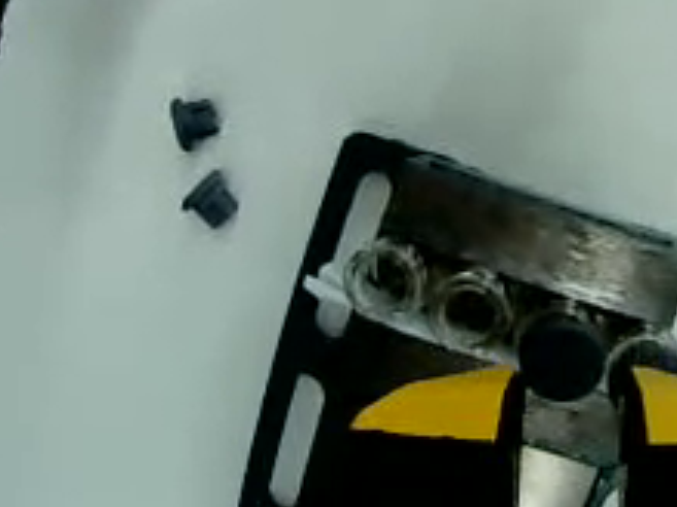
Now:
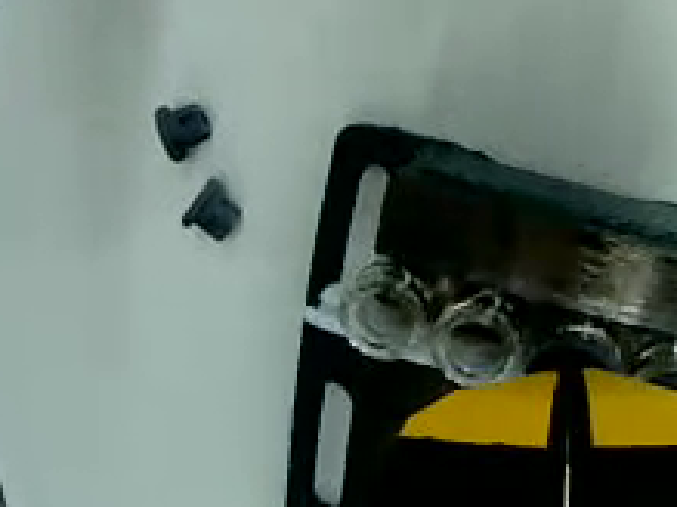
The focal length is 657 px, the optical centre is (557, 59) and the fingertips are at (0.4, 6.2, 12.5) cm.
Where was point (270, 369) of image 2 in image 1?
[244, 355]
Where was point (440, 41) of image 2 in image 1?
[434, 59]
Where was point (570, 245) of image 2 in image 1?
[557, 232]
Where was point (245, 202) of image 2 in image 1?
[243, 195]
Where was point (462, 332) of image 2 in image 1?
[457, 302]
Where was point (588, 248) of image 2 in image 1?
[573, 236]
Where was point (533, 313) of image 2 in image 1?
[520, 293]
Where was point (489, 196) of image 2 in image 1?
[485, 186]
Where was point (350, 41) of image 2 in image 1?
[349, 48]
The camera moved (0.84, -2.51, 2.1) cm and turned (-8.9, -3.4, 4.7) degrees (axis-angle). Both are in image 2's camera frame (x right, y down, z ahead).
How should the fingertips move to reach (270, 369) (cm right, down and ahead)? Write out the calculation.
In image 1: (244, 355)
Lens distortion: large, but it mostly cancels out here
Corrected for the turn = (244, 355) rotated by (8.9, 3.4, -4.7) degrees = (326, 255)
Parallax in y = 255 − 369 = -114 px
Pixels from centre = 255 − 59 = 196 px
Depth = (focal length × move down − pixels from centre × move ahead) ÷ parallax = (657 × (-2.51) − 196 × 2.1) ÷ (-114) = (-1649.07 − 411.6) ÷ (-114) = -2060.67 ÷ (-114) = 18.1 cm
Right of the camera ≈ -9.3 cm
Down from the camera ≈ 10.0 cm
From the fingertips = (right, down, depth) − fingertips = (-9.3, 10.0, 18.1) − (0.4, 6.2, 12.5) = (-9.7, 3.8, 5.6) cm
Would the fingertips close on that exact spot? no
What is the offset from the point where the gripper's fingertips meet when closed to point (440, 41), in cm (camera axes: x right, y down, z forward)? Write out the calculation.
In image 1: (434, 59)
Lens distortion: small
Corrected for the turn = (434, 59) rotated by (8.9, 3.4, -4.7) degrees = (469, -35)
Parallax in y = -35 − 41 = -76 px
Pixels from centre = -35 − 59 = -94 px
Depth = (focal length × move down − pixels from centre × move ahead) ÷ parallax = (657 × (-2.51) − (-94) × 2.1) ÷ (-76) = (-1649.07 − (-197.4)) ÷ (-76) = -1451.67 ÷ (-76) = 19.1 cm
Right of the camera = (x − centre x) × depth ÷ focal length = (440 − 557) × 19.1 ÷ 657 = -3.4 cm
Down from the camera = (y − centre y) × depth ÷ focal length = (41 − 59) × 19.1 ÷ 657 = -0.5 cm
From the fingertips = (right, down, depth) − fingertips = (-3.4, -0.5, 19.1) − (0.4, 6.2, 12.5) = (-3.8, -6.7, 6.6) cm
Would the fingertips close on that exact spot? no
